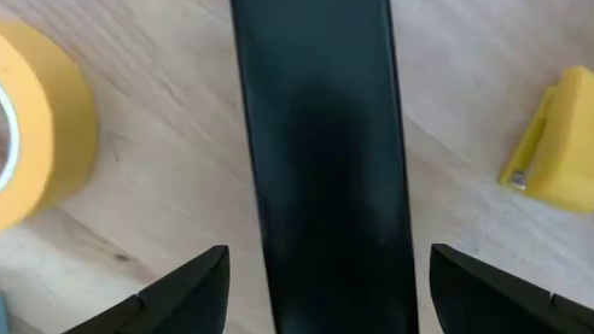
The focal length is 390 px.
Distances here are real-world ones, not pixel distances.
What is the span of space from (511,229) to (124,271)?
0.137 metres

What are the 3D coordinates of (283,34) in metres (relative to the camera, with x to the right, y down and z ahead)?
(-0.003, -0.031, 0.093)

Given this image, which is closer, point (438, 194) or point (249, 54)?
point (249, 54)

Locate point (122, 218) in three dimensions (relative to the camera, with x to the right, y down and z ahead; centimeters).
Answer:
(-6.2, 1.8, 13.7)

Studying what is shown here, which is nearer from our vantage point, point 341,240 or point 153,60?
point 341,240

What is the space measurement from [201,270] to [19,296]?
0.106m

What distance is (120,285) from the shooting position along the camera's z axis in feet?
0.464

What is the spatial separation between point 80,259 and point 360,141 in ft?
0.370

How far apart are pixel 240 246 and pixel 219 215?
0.014m

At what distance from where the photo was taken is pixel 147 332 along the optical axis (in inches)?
2.34

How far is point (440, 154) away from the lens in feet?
0.419

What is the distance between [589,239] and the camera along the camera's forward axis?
0.427 feet

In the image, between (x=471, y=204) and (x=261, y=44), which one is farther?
(x=471, y=204)

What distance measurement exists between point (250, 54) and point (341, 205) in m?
0.042

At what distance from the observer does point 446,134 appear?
0.126 m

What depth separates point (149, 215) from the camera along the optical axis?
0.136 m

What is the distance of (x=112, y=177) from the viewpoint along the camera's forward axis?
5.28 inches

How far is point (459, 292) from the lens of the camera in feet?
0.290

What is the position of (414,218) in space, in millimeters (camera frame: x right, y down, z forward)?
(40, 18, 132)

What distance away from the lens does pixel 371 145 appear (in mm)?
95
